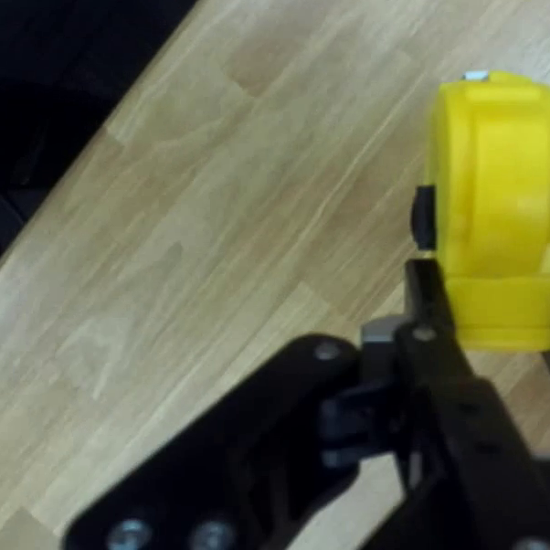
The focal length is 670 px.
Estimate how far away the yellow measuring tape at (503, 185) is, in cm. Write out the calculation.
Physical size: about 6.3 cm
Edges: (484, 351), (531, 82)
Size in the image = sqrt((531 - 484)^2 + (351 - 82)^2) = 273 px
Distance from the camera = focal length * physical size / size in the image = 670 * 6.3 / 273 = 15.5 cm
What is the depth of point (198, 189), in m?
0.247
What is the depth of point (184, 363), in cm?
25.5
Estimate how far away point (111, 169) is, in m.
0.250
